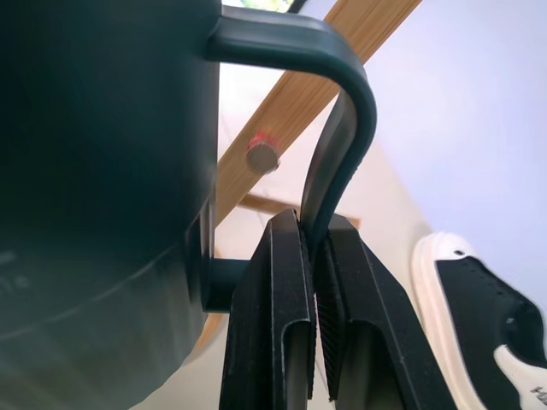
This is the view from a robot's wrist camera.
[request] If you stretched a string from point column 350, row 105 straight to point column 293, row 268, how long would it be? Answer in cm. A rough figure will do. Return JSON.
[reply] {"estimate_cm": 3}
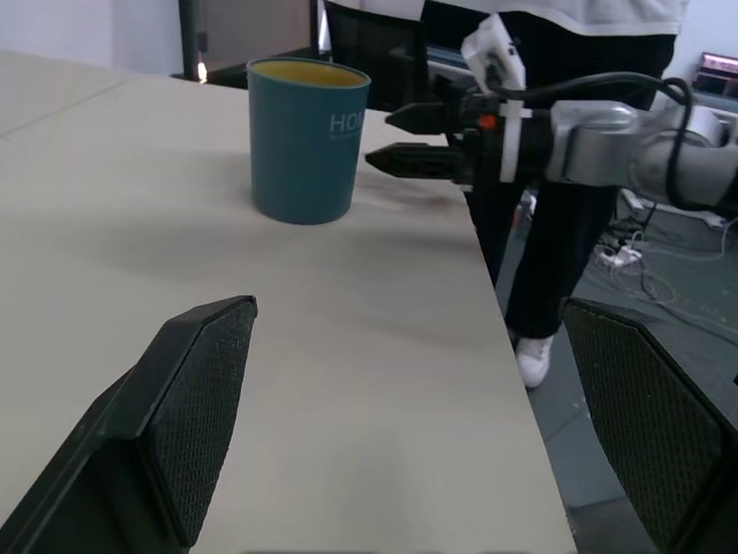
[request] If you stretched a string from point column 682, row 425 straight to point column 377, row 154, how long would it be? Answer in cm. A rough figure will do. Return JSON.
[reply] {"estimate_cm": 33}
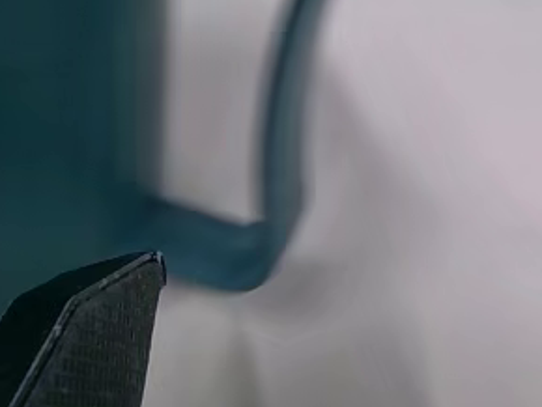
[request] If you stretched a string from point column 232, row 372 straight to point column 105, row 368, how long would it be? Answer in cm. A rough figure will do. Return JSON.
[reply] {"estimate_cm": 5}
